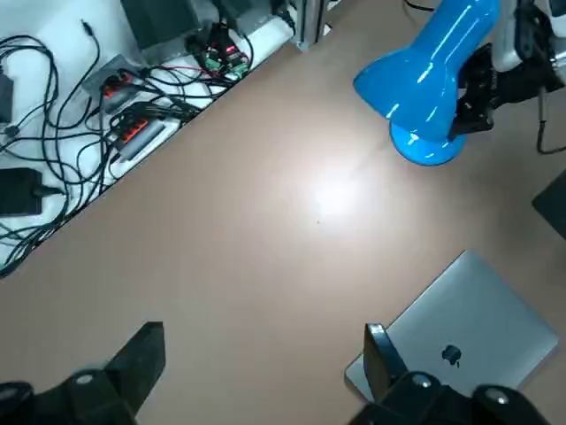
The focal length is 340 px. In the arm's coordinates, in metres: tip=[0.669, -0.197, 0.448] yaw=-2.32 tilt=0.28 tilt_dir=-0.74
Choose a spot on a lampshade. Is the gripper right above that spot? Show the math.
Lampshade: at (409, 84)
Spot straight below the gripper: (285, 286)
Gap right in the picture ≈ 0.121 m
Gap up in the picture ≈ 0.194 m
Picture right, in the arm's axes = (cos(yaw), sin(yaw)) = (cos(-2.32), sin(-2.32)) = (-0.681, -0.732)
Picture up, in the arm's axes = (-sin(yaw), cos(yaw)) = (0.732, -0.681)
Move = gap right * picture right + gap up * picture up = 0.121 * (-0.681, -0.732) + 0.194 * (0.732, -0.681) = (0.060, -0.221) m
Goal = tip + move = (0.669, -0.197) + (0.060, -0.221) = (0.729, -0.418) m
Length of the move = sqrt(0.060^2 + (-0.221)^2) = 0.229 m
Lined up (within 0.02 m)? 0.229 >= 0.02, so no
